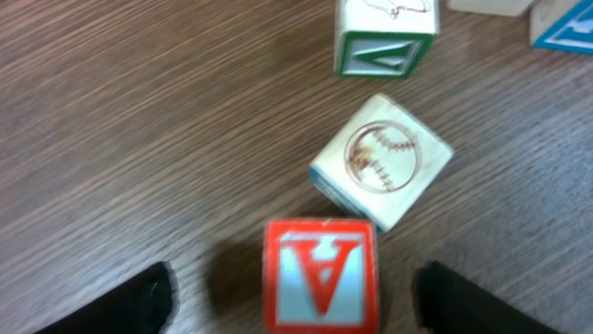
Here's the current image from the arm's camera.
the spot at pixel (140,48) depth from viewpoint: 14 cm
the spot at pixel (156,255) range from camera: 12 cm
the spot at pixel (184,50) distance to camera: 14 cm
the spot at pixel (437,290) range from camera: 9 cm
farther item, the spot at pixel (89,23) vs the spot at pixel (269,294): the spot at pixel (89,23)
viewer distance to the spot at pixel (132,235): 12 cm
